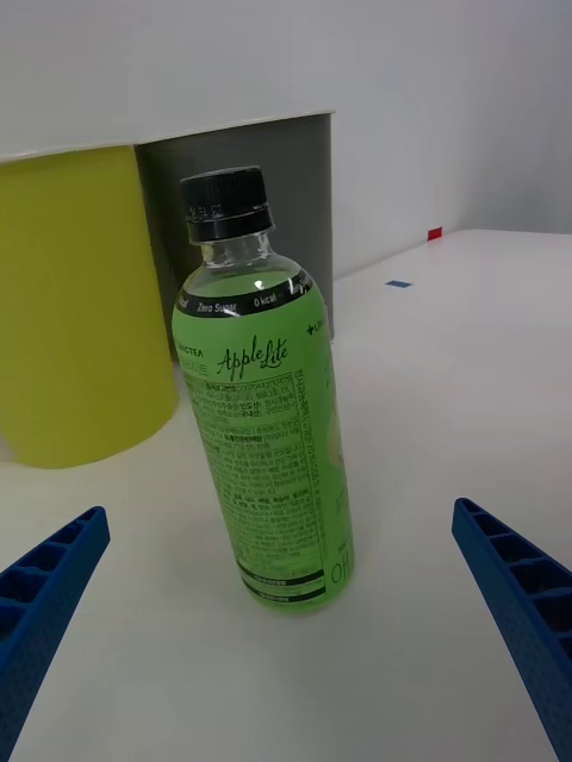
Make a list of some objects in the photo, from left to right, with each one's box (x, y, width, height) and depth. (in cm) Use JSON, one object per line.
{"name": "yellow cylindrical container", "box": [0, 146, 176, 322], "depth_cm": 35.0}
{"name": "green plastic bottle", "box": [173, 167, 181, 445], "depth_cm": 16.5}

